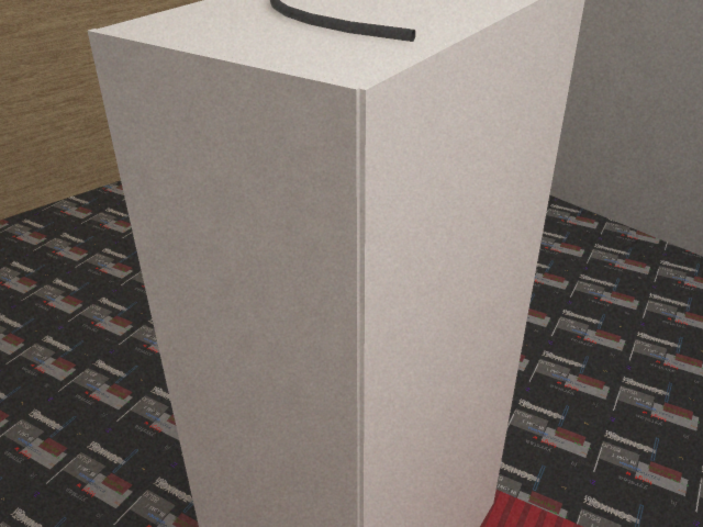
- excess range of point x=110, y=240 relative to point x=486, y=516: 1.76m.
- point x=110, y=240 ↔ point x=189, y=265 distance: 2.39m.
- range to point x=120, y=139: 0.45m.
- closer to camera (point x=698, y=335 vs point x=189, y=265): Point x=189, y=265.
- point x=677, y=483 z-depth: 1.69m.
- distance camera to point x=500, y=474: 1.72m.
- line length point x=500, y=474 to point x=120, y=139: 1.52m.
